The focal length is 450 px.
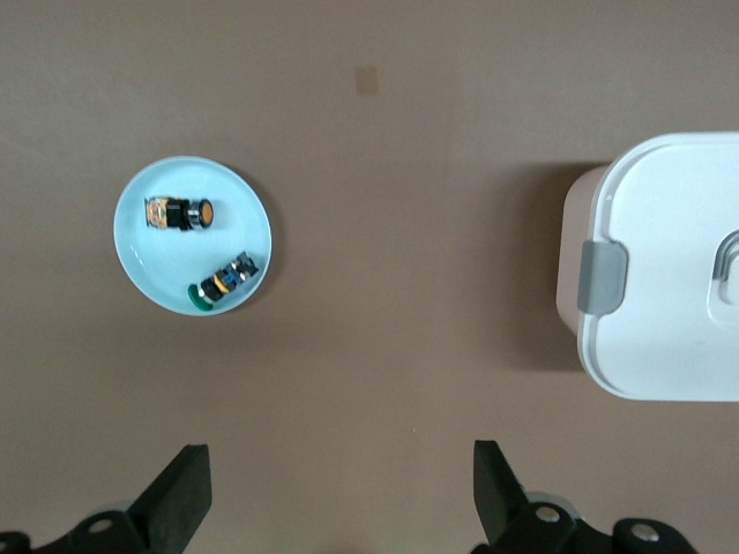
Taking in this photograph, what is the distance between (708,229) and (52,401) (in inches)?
30.09

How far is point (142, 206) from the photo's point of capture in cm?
52.3

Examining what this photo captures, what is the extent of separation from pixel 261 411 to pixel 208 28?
0.460 metres

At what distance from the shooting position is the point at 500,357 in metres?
0.563

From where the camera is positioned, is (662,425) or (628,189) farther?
(662,425)

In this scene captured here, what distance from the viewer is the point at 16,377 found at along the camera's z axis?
0.581m

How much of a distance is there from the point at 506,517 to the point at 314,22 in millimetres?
514

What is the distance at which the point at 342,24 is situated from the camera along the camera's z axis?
0.483 m

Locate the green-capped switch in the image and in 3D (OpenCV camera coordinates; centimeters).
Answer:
(224, 284), at (-16.9, 0.3, 51.0)

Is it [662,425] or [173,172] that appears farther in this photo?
[662,425]

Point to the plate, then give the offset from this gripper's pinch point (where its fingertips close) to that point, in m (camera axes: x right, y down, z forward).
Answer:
(149,256), offset (-0.259, -0.093, 0.373)

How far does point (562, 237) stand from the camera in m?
0.519

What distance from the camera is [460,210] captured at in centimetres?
52.4

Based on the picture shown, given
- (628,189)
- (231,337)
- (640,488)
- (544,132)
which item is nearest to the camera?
(628,189)

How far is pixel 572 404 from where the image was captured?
1.884 ft

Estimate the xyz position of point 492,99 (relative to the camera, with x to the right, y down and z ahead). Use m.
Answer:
(0.133, -0.203, 0.497)

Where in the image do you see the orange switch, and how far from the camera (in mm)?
[181, 212], 496 mm

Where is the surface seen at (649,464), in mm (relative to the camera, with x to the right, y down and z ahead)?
(369, 244, 591)

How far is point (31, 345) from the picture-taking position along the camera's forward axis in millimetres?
570

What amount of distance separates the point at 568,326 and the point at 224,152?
44.4 cm
